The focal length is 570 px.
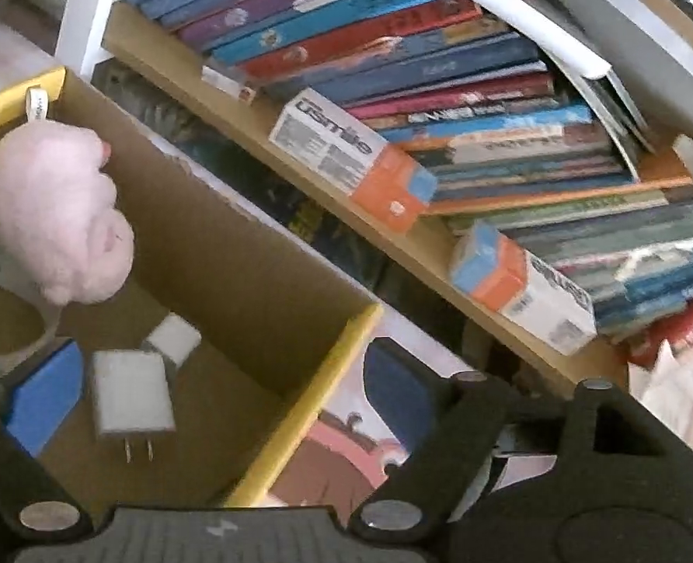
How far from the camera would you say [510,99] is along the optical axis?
17.73 inches

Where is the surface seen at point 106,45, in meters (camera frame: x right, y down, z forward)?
(-0.220, -0.220, 0.476)

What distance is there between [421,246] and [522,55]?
0.599 feet

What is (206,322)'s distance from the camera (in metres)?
0.363

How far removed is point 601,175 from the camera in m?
0.462

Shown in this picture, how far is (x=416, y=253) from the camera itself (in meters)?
0.493

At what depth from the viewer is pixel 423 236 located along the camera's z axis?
0.511 meters

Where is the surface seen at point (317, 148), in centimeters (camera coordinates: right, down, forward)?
(-2.3, -11.0, 47.7)

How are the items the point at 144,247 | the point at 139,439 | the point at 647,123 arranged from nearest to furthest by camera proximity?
the point at 139,439 < the point at 144,247 < the point at 647,123

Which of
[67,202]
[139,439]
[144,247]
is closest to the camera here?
[67,202]

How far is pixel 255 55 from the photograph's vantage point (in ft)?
1.651

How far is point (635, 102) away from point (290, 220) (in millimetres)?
389

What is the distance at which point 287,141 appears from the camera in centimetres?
48.0

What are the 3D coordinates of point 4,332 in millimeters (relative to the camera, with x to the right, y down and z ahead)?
(-200, 36, 301)

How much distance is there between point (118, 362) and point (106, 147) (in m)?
0.126

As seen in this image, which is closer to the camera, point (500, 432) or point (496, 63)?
point (500, 432)

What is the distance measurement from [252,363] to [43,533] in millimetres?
320

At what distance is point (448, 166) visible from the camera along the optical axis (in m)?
0.511

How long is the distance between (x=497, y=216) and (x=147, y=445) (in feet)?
1.160

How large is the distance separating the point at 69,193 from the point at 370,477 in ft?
0.867

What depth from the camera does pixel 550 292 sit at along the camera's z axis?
0.491 metres

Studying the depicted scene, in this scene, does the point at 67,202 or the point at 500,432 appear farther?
the point at 67,202

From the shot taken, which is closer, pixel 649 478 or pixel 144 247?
pixel 649 478
